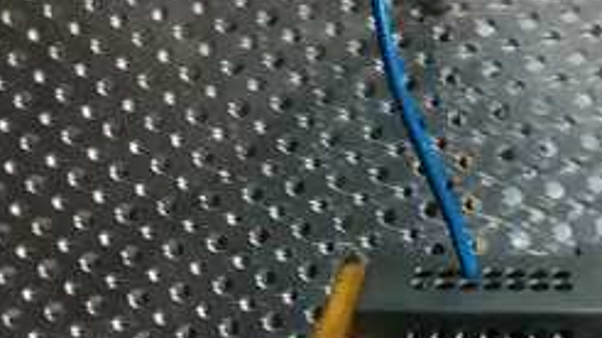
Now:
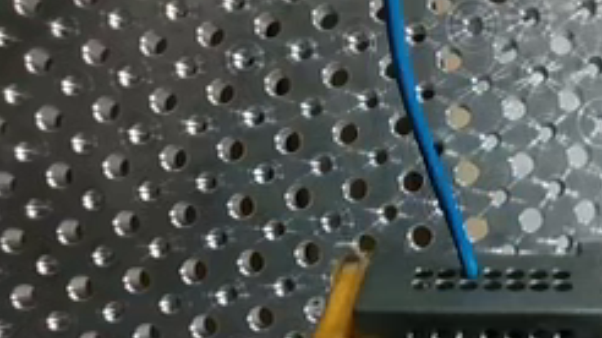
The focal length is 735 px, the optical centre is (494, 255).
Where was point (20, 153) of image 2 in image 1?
[157, 318]
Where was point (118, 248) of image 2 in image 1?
out of view
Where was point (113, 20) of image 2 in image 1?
[230, 220]
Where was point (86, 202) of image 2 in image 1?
out of view
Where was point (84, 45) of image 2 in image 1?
[208, 238]
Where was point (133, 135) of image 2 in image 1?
[242, 305]
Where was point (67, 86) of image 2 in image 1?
[194, 269]
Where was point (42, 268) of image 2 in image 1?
out of view
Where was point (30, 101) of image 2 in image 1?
[166, 280]
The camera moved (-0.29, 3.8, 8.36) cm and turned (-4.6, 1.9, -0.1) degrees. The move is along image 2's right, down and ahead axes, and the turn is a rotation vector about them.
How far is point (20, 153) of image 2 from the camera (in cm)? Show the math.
Same point in image 1: (157, 318)
Lens distortion: small
With the camera's turn undone = (157, 318) rotated by (4.6, -1.9, 0.1) degrees = (128, 259)
Shift in x = 128 - 20 = 108 px
Pixels from centre = 128 - 494 = -366 px
Depth = (focal length * move right - pixels from centre * move ahead) / shift = (735 * (-0.29) - (-366) * 8.36) / 108 = (-213.15 - (-3059.76)) / 108 = 2846.61 / 108 = 26.4 cm
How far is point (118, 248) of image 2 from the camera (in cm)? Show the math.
Same point in image 1: out of view, so can't triangulate
Estimated depth ~ 26.5 cm
